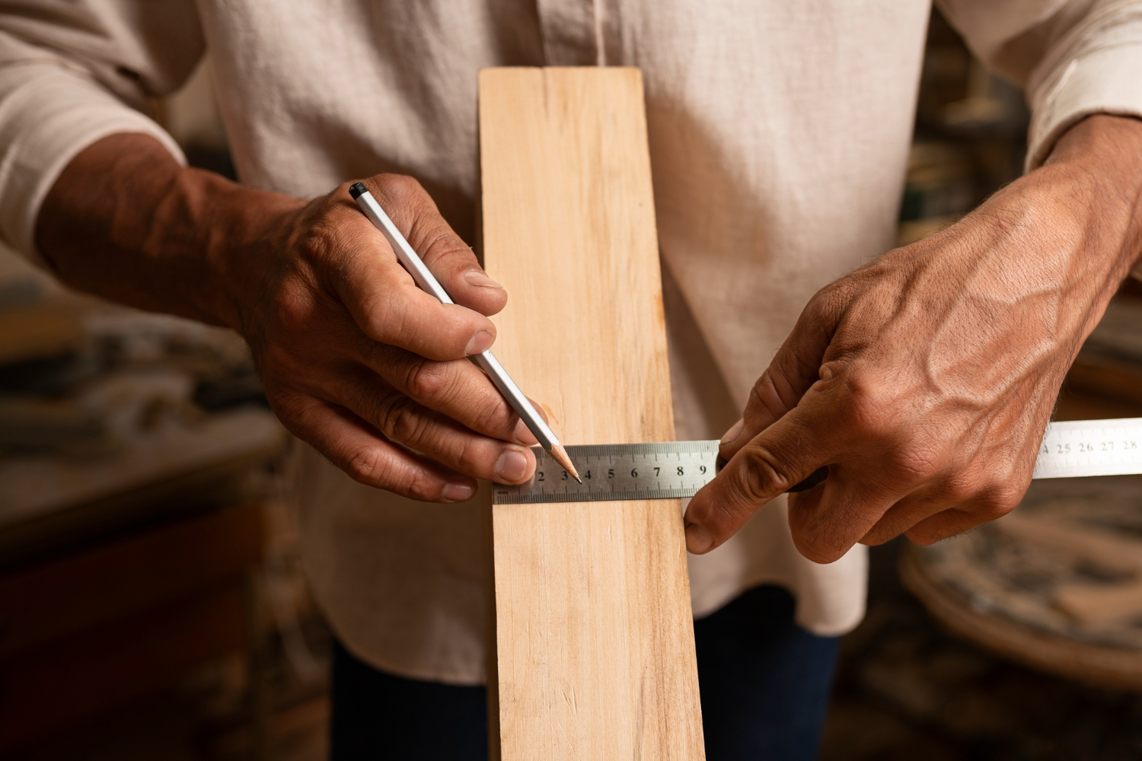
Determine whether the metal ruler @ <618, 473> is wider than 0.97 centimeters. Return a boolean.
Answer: true
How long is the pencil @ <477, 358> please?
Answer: 16 centimeters
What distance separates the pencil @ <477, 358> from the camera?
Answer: 46 centimeters
